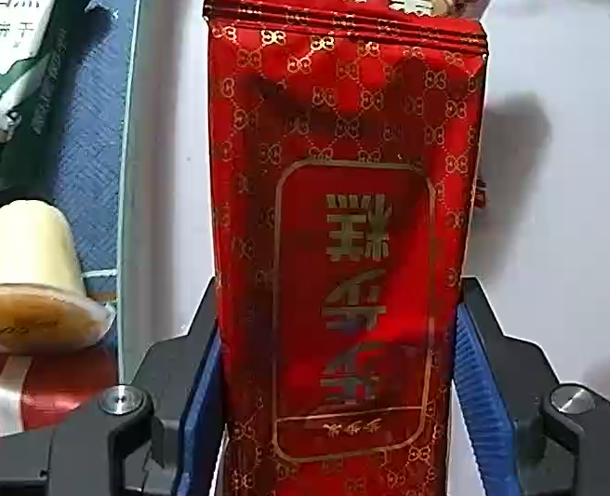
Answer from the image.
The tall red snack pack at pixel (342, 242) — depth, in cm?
10.3 cm
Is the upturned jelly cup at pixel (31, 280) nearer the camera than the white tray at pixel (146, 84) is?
yes
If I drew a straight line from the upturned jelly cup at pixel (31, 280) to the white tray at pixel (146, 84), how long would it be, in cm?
7.1 cm
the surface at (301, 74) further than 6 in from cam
no
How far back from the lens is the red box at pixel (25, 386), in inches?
5.7 in
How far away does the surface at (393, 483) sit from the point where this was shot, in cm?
11.5 cm
